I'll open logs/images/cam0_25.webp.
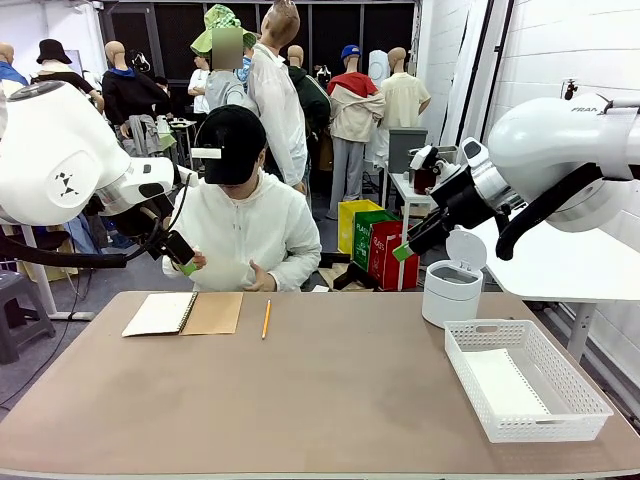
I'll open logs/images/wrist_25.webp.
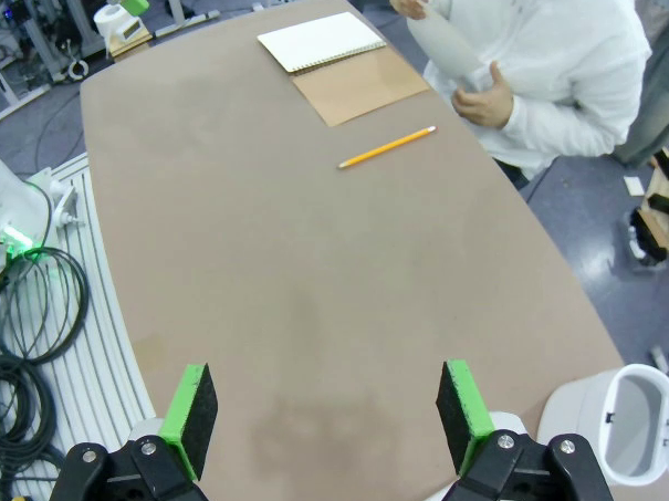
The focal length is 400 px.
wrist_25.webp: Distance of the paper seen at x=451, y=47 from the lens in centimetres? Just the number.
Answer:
64.1
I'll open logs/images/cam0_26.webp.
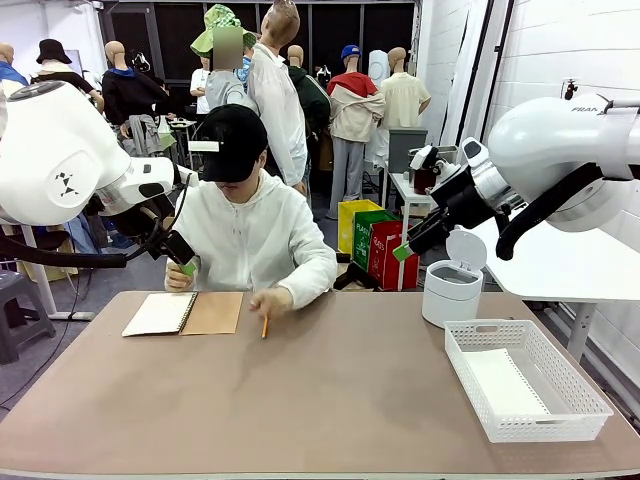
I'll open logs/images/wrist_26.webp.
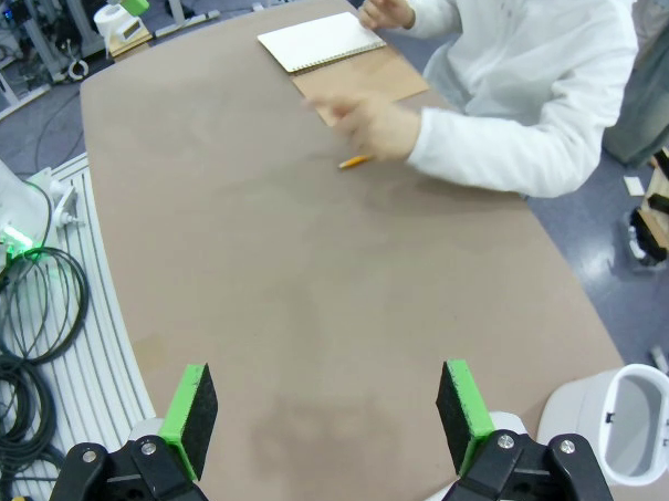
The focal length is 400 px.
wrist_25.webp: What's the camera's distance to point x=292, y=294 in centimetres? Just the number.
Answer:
49.7
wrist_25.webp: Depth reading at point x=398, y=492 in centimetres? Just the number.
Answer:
40.3
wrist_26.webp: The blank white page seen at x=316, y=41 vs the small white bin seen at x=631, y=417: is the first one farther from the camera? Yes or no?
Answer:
Yes.
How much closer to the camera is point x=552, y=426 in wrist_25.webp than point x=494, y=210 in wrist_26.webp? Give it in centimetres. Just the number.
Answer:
15.9
